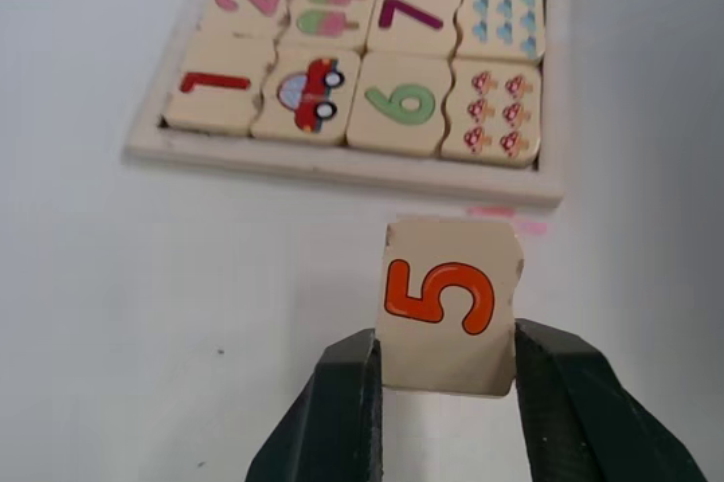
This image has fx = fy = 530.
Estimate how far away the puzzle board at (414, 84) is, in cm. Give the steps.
Actual size: about 12.8 cm
Edges: (152, 84), (567, 84)
Size in pixels = 567 - 152 = 415 px
Depth = focal length * actual size / size in pixels = 530 * 12.8 / 415 = 16.3 cm
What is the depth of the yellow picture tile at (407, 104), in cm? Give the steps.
Actual size: about 2.6 cm
Edges: (354, 97), (442, 109)
Size in pixels = sqrt((442 - 354)^2 + (109 - 97)^2) = 89 px
Depth = focal length * actual size / size in pixels = 530 * 2.6 / 89 = 15.5 cm
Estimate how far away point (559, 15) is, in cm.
17.6
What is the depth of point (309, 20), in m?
0.168
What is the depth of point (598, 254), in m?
0.143
